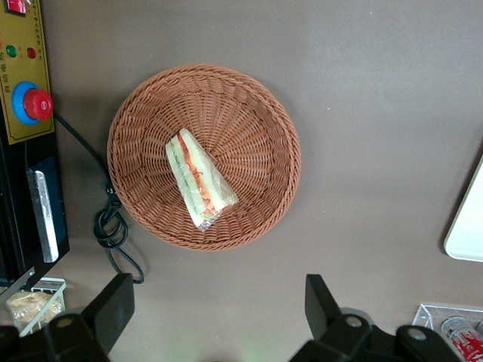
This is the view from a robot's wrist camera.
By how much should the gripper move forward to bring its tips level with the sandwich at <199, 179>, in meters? Estimated 0.257 meters.
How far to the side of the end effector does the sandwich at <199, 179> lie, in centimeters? Looks like 4.8 centimeters left.
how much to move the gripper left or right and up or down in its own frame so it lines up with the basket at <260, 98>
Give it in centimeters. You'd move 3.8 centimeters right and 13.1 centimeters up.
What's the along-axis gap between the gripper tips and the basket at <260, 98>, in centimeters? Roughly 27.9 centimeters.
